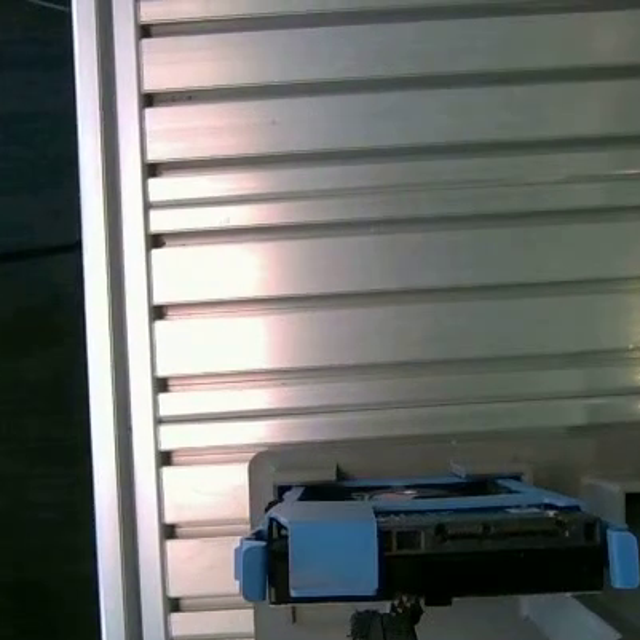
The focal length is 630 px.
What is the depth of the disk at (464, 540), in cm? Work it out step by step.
True span: about 11.2 cm
Edge pixels: (239, 547), (633, 535)
Apparent span = sqrt((633 - 239)^2 + (547 - 535)^2) = 394 px
Distance from the camera = focal length * true span / apparent span = 630 * 11.2 / 394 = 17.9 cm
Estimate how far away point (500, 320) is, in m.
0.34
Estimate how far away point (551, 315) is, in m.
0.34
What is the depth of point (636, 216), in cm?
34.6
